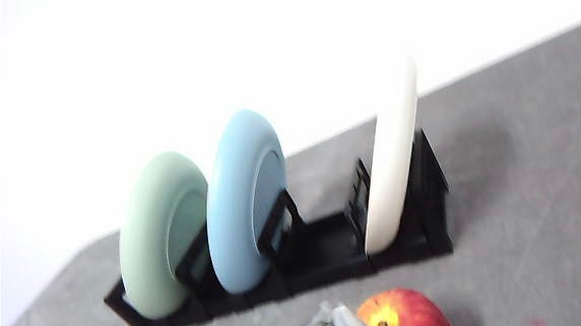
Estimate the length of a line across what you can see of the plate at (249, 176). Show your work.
True size ≈ 17.4 cm
Opposite edges: (226, 290), (261, 116)
Size in the image = √((261 - 226)² + (290 - 116)²) = 177 px
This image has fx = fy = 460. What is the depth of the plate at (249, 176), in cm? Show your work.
Depth = focal length × true size / size in the image = 460 × 17.4 / 177 = 45.2 cm
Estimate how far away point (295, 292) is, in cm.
49.2
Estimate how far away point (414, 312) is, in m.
0.30
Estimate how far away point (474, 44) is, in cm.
70.1
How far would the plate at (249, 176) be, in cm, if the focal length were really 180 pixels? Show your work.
Depth = focal length × true size / size in the image = 180 × 17.4 / 177 = 17.7 cm
